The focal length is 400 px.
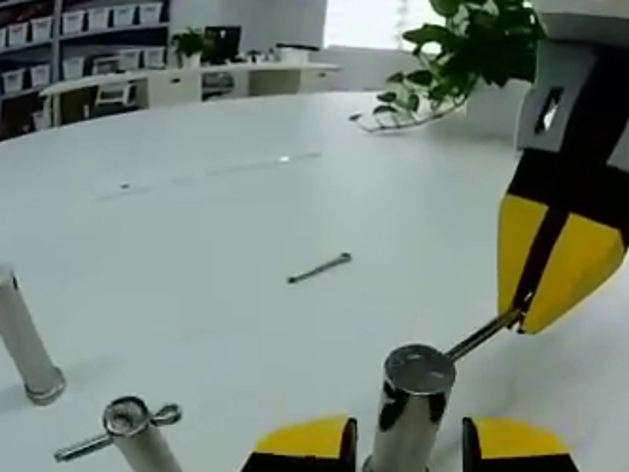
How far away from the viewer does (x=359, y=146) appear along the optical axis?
0.58 metres

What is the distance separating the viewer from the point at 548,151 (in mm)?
130

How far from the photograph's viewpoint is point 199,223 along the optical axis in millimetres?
332

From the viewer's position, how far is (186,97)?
2775 mm

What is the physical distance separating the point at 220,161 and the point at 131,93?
413.7cm

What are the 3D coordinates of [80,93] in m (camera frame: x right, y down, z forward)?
(-2.789, -1.588, 3.829)

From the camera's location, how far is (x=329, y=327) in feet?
0.70

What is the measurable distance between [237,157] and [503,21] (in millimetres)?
535

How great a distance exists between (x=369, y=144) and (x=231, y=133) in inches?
9.06

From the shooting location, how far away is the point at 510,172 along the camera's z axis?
0.51 meters

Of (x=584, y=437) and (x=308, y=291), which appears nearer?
(x=584, y=437)

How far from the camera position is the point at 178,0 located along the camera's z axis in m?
4.38

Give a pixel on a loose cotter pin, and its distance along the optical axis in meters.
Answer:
(320, 269), 0.267 meters

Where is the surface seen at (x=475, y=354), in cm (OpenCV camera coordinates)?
(8.3, 6.3, 19.2)

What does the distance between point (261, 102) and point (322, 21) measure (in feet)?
12.71

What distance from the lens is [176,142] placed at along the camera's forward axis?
0.59 meters

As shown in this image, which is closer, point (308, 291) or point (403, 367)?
point (403, 367)
